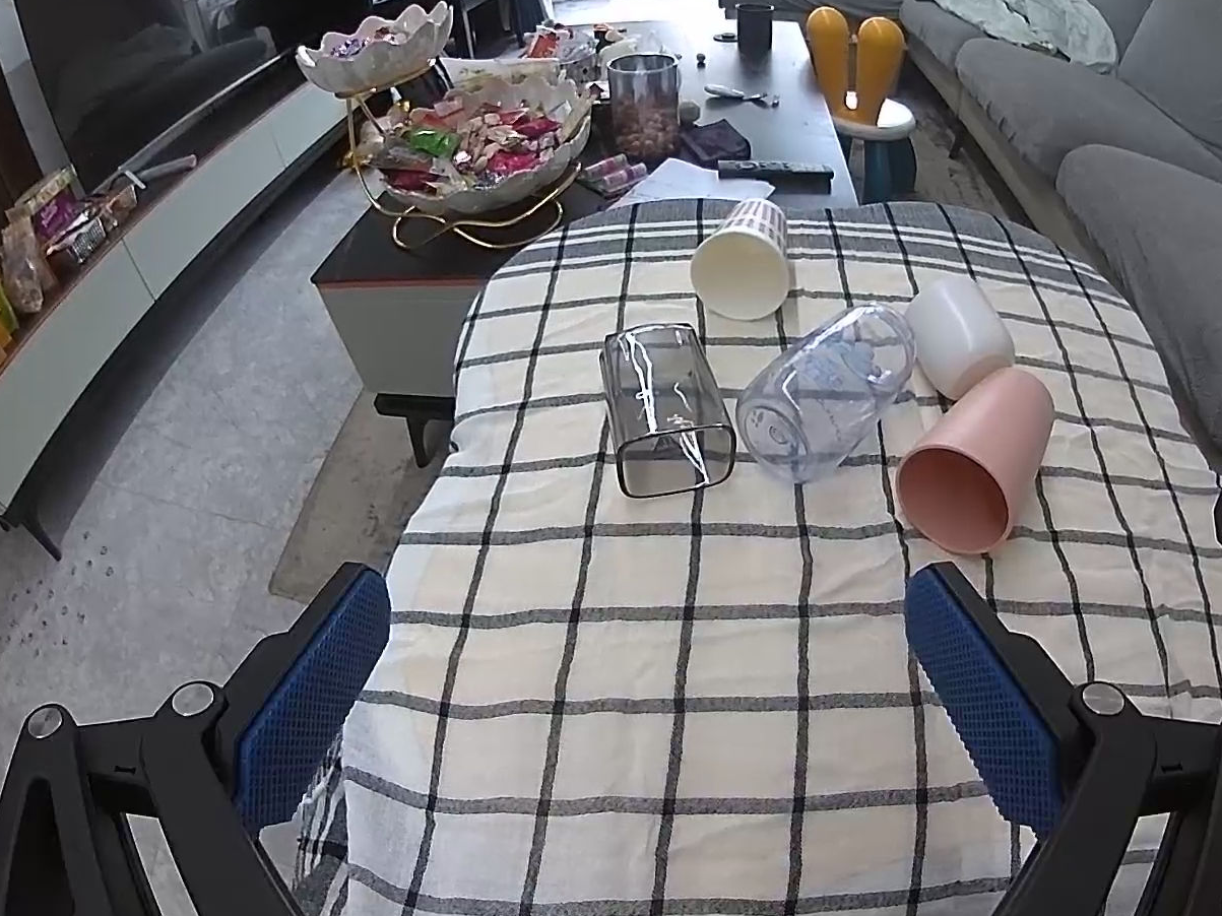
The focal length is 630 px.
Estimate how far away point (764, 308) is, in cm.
45.3
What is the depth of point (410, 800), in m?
0.239
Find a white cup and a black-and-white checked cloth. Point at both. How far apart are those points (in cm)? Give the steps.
White cup: pixel (742, 267), depth ≈ 43.7 cm
Black-and-white checked cloth: pixel (651, 753), depth ≈ 25.9 cm
Gap across the image ≈ 26.7 cm
Depth gap = 43.7 - 25.9 = 17.8 cm
Distance = √(gap across the image² + depth gap²) = √(26.7² + 17.8²) = 32.1 cm
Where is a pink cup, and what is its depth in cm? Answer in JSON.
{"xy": [950, 469], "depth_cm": 32.9}
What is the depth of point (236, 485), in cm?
99.5
